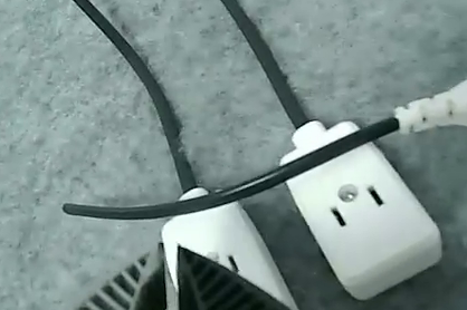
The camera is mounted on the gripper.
- Depth to the plug located at column 374, row 233, please. Answer in cm. Format: JSON
- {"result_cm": 14.2}
- For a 1 centimeter opening, is the plug located at column 374, row 233 narrow enough? Format: JSON
- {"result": false}
